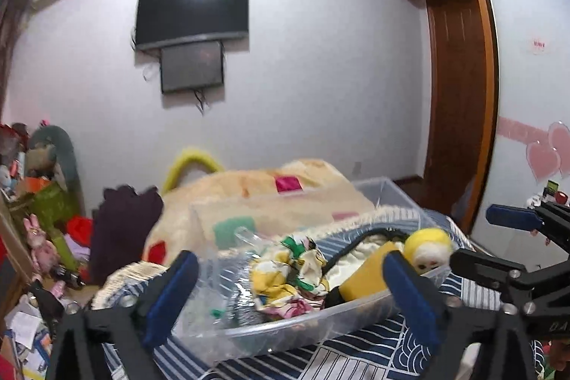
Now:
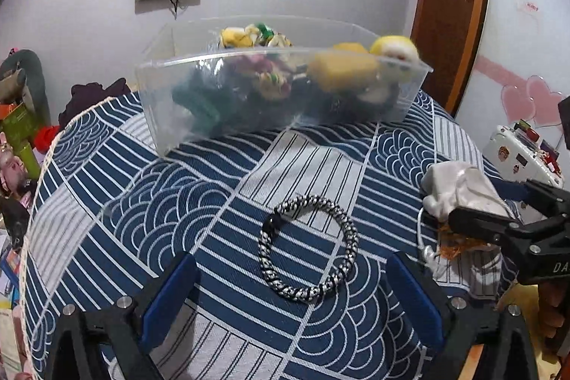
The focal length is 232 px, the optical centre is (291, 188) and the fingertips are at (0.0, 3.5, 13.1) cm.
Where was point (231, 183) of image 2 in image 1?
out of view
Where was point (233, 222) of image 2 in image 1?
out of view
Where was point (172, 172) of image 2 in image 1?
out of view
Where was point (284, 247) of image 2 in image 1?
out of view
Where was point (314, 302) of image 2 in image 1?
out of view
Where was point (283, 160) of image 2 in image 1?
[317, 377]
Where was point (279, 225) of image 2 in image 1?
out of view
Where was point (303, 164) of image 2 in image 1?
out of view
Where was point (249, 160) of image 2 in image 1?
[290, 378]
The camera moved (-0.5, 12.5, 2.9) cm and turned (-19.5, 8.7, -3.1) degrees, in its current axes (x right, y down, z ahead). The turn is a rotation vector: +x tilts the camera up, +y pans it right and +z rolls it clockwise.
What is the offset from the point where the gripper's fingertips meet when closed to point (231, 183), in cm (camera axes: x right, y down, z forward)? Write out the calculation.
Match in image 1: out of view, so can't triangulate
Estimated depth ≈ 15.0 cm
Right of the camera = (x - centre x) × depth / focal length = (231 - 291) × 15.0 / 232 = -3.9 cm
Down from the camera = (y - centre y) × depth / focal length = (183 - 188) × 15.0 / 232 = -0.3 cm
Offset = (right, down, depth) - fingertips = (-3.9, -0.3, 15.0) - (0.0, 3.5, 13.1) = (-3.9, -3.8, 1.9) cm
Between the fingers? no
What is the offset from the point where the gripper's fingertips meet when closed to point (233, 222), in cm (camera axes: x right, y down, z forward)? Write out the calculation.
Match in image 1: out of view, so can't triangulate
Estimated depth ≈ 13.5 cm
Right of the camera = (x - centre x) × depth / focal length = (233 - 291) × 13.5 / 232 = -3.4 cm
Down from the camera = (y - centre y) × depth / focal length = (222 - 188) × 13.5 / 232 = 2.0 cm
Offset = (right, down, depth) - fingertips = (-3.4, 2.0, 13.5) - (0.0, 3.5, 13.1) = (-3.4, -1.5, 0.4) cm
Between the fingers? maybe
